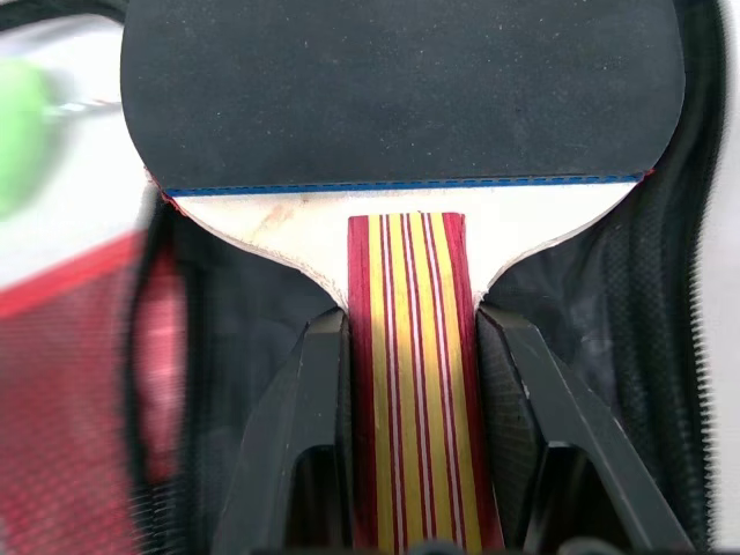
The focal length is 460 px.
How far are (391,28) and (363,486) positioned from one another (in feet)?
0.35

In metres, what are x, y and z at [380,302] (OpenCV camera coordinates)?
(0.003, 0.005, 0.088)

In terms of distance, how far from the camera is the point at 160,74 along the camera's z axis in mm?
115

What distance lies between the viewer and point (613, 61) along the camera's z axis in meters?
0.11

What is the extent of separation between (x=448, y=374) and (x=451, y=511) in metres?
0.02

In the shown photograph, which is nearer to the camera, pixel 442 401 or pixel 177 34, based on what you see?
pixel 442 401

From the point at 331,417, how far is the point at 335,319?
0.02m

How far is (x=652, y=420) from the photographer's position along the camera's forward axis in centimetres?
10.8

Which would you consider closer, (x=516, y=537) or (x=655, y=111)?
(x=516, y=537)

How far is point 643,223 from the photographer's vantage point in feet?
0.40

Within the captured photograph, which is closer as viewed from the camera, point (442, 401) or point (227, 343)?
point (442, 401)

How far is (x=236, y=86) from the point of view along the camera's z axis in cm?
11.3

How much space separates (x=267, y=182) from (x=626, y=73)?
92mm

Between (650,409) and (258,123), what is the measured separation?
0.12 m

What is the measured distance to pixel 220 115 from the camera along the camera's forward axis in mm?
111

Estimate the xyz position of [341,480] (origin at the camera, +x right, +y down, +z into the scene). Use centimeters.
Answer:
(-0.3, 2.8, 6.2)

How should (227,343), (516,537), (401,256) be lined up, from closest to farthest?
(516,537) < (401,256) < (227,343)

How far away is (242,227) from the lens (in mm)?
105

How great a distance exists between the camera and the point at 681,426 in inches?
4.18

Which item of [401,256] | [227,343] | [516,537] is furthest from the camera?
[227,343]

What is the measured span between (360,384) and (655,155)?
3.48 inches

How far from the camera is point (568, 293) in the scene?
0.12 meters

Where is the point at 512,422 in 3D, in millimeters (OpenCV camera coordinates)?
(22, 21, 67)
